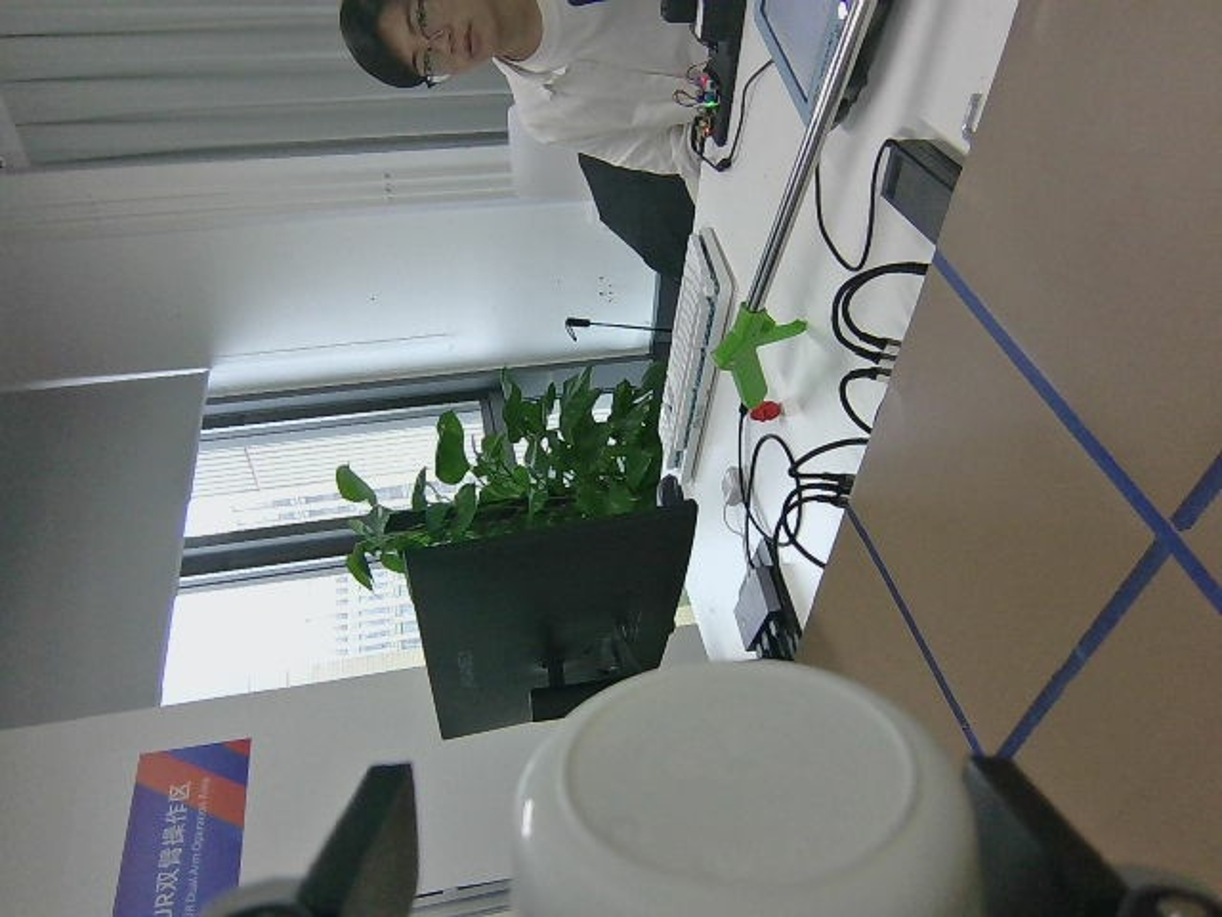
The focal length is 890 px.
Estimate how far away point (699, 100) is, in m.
1.137
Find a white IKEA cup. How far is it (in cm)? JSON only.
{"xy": [718, 788], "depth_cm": 11.2}
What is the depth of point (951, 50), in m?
0.645
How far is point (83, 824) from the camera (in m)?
2.281
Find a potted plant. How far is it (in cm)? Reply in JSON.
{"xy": [587, 467], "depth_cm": 299.6}
